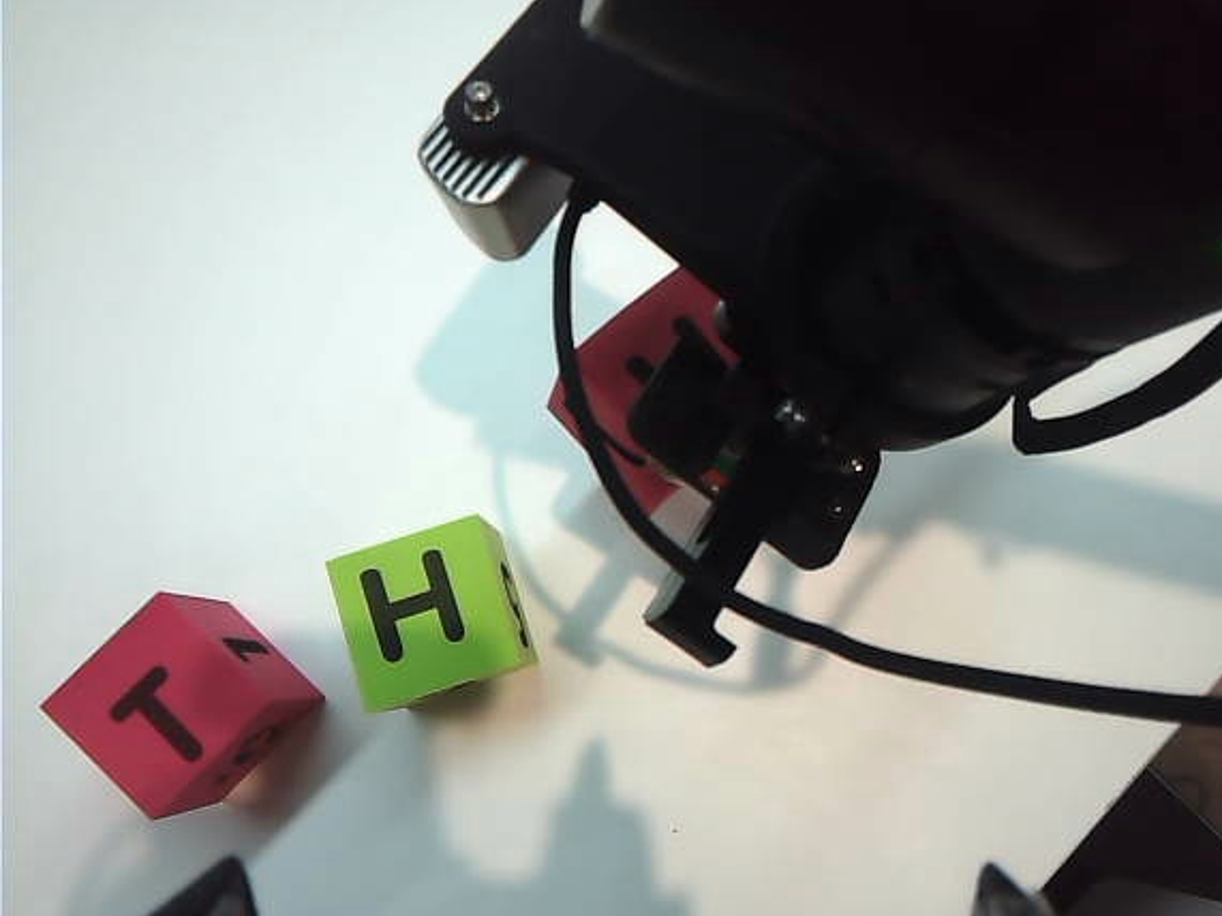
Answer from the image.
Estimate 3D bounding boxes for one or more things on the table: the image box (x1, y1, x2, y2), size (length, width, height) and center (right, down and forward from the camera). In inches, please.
red letter cube: [43, 593, 323, 818]; [2.2, 2.1, 2.0]; [-5.3, 3.2, 13.3] in

